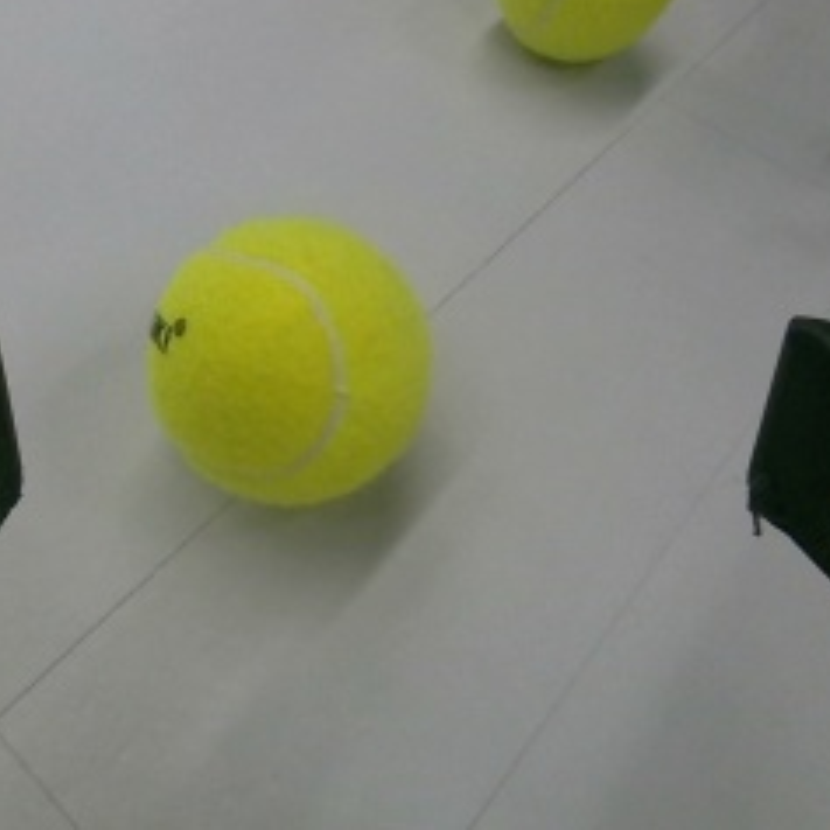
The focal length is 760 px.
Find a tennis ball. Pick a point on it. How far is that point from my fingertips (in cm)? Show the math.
Where the fingertips would meet: at (368, 376), depth: about 10.8 cm
Tennis ball: at (288, 355), depth: about 15.0 cm
Ahead = object depth - fingertip depth = 15.0 - 10.8 = 4.2 cm
Right of the fingertips: about -1.4 cm
Down from the fingertips: about -0.6 cm
Straight-line distance = sqrt(ahead^2 + right^2 + down^2) = sqrt(4.2^2 + (-1.4)^2 + (-0.6)^2) = 4.5 cm
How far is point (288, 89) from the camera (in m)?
0.28
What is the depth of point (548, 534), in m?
0.20
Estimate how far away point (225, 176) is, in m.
0.26
